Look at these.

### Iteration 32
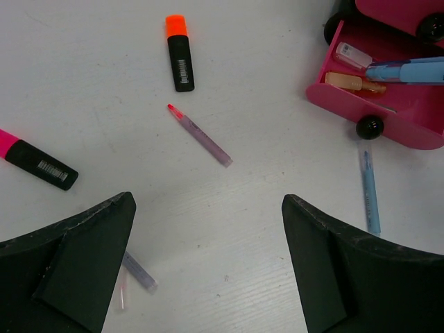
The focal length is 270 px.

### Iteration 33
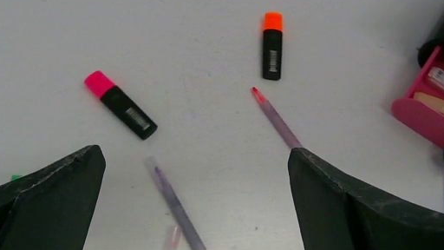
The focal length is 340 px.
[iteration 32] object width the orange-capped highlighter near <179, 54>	3cm
